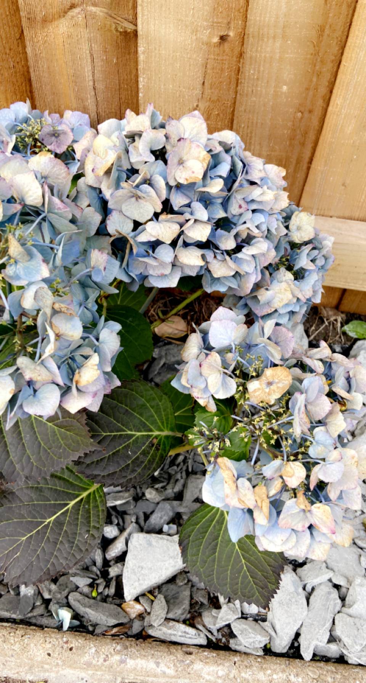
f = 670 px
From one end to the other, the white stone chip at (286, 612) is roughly 6.7 centimetres.
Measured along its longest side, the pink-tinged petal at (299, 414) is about 2.8 centimetres.
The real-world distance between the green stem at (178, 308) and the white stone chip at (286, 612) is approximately 28.3 centimetres.
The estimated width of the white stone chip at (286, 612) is 3.0 centimetres.
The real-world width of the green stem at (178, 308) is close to 0.5 centimetres.
